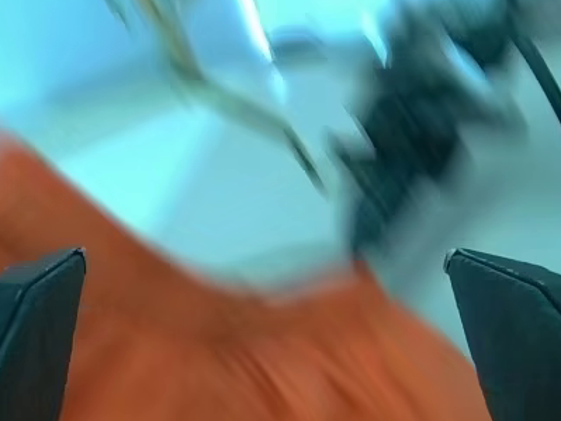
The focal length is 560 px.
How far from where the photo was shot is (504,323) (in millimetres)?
91

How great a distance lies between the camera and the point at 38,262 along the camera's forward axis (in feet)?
0.30

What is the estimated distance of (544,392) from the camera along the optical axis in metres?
0.08

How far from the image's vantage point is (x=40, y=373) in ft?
0.24

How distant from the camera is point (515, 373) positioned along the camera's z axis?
3.43 inches

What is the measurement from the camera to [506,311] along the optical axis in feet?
0.30

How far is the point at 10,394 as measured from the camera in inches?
2.51
